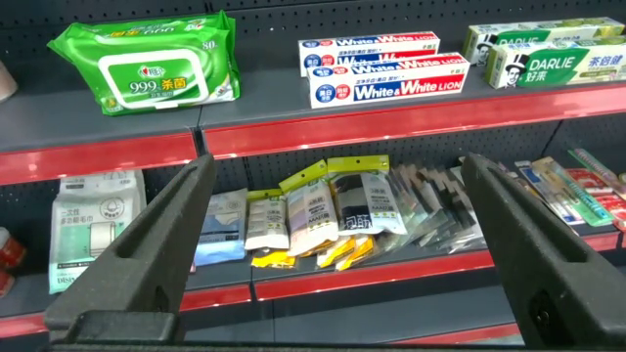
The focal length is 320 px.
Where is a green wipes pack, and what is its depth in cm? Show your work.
Pixel: (155, 64)
Opposite edges: (79, 70), (232, 58)
Size in pixels = sqrt((232 - 79)**2 + (70 - 58)**2) = 153 px
True size ~ 18.2 cm
Depth = focal length * true size / size in pixels = 320 * 18.2 / 153 = 38.1 cm
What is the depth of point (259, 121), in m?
0.415
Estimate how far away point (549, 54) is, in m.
0.415
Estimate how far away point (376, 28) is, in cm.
63.0
